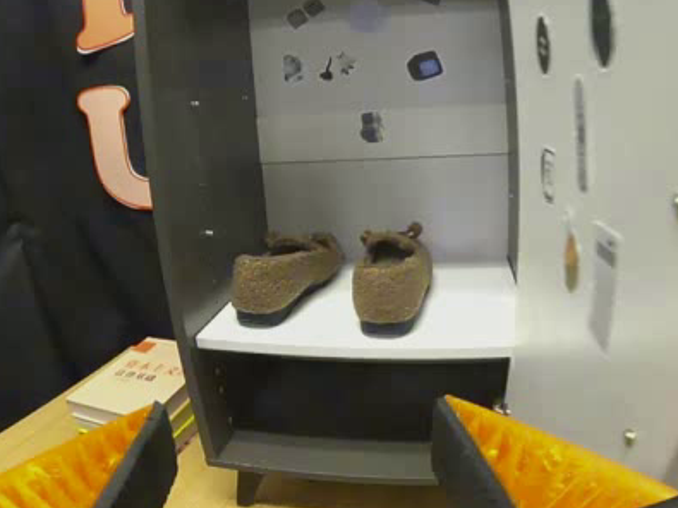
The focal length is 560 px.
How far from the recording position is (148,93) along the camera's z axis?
0.493 m

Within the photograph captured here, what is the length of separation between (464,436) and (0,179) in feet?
4.337

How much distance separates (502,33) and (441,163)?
222mm

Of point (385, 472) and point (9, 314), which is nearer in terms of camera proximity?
point (385, 472)

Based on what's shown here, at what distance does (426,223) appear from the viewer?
78.8cm

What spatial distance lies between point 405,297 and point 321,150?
12.42 inches

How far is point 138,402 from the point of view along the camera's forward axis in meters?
0.754

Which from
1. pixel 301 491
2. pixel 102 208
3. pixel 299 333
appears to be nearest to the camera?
pixel 299 333

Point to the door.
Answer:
[642,54]

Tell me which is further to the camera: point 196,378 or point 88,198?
point 88,198

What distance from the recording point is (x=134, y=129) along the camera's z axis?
98.3 centimetres

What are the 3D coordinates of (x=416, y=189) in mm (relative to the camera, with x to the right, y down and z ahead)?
(108, -101, 774)

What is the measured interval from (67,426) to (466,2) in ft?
3.164

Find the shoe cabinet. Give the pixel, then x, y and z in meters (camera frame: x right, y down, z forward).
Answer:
[187,105], at (-0.162, -0.181, 0.569)

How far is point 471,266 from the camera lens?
0.746 metres

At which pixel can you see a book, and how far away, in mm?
(127,383), 806 mm

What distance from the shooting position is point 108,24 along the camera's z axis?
0.930 metres

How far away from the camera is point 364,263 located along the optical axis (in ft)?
2.028

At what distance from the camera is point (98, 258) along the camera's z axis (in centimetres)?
112.9

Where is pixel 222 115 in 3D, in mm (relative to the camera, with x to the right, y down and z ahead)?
(-143, -193, 659)

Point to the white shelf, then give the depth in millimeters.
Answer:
(464, 332), 562 millimeters
